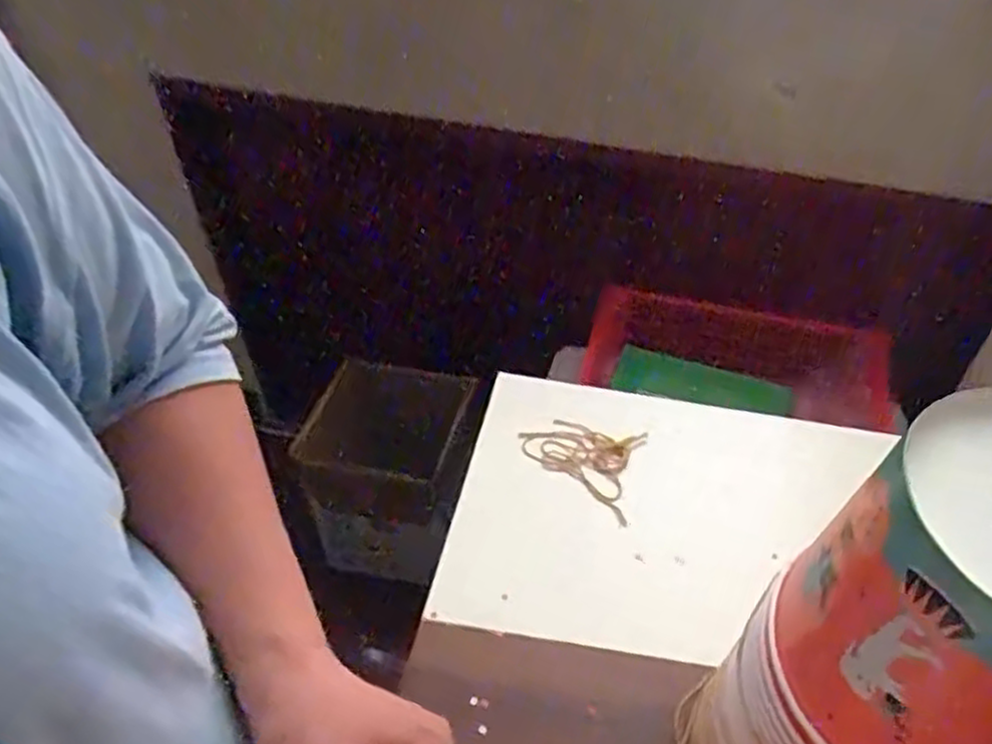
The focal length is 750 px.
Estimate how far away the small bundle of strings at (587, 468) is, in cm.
68.9
